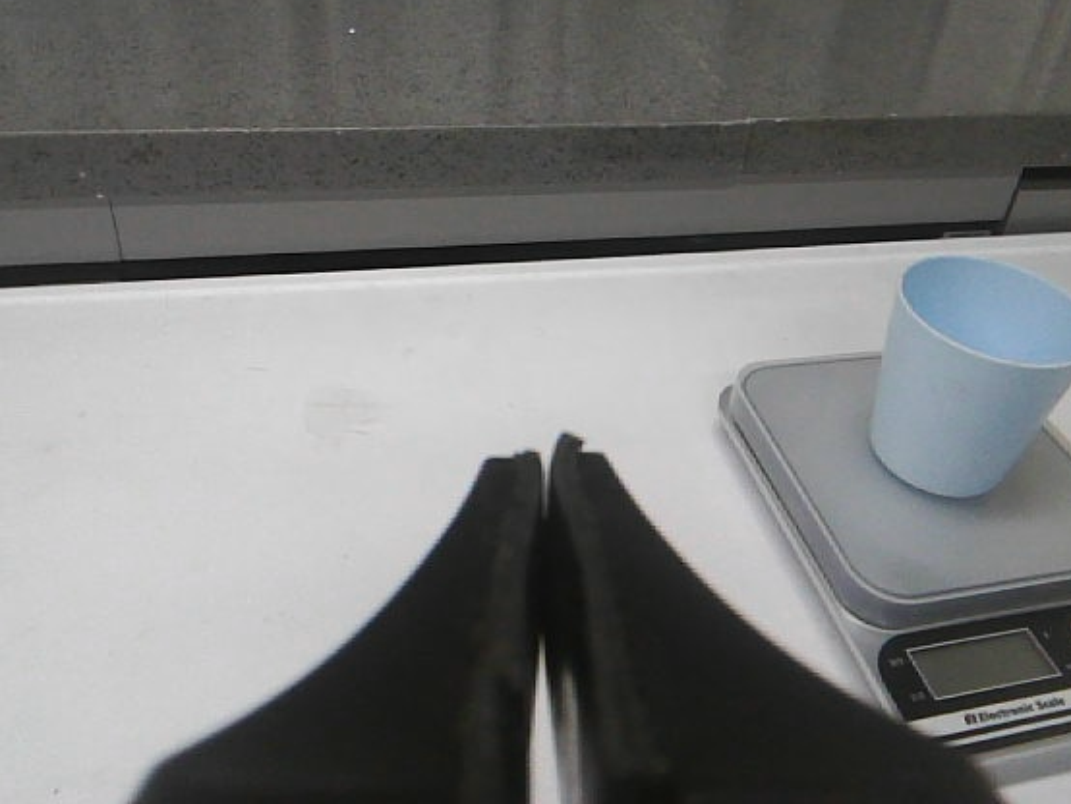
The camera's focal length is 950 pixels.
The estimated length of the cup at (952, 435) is 10.1 cm.
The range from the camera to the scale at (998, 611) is 38.0 cm.
